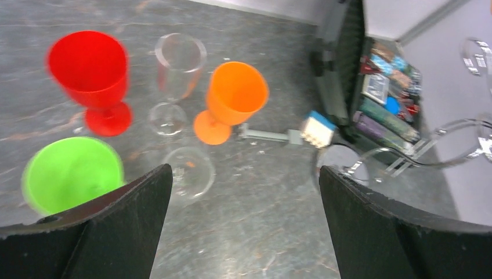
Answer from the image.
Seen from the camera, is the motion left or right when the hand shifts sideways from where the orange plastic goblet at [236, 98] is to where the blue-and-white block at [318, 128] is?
right
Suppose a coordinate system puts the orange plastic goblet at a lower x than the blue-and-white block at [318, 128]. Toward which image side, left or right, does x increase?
right
